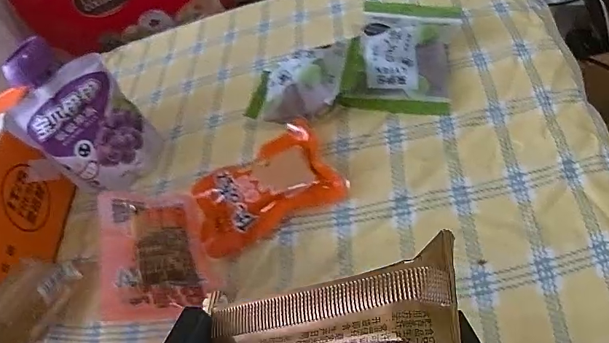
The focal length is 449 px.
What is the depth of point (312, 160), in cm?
24.0
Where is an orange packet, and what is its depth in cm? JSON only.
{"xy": [265, 190], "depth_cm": 23.1}
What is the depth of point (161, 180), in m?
0.276
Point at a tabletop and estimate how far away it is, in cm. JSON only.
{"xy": [517, 182], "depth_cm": 20.5}
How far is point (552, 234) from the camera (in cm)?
18.5
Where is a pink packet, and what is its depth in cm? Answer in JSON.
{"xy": [152, 263], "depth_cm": 21.4}
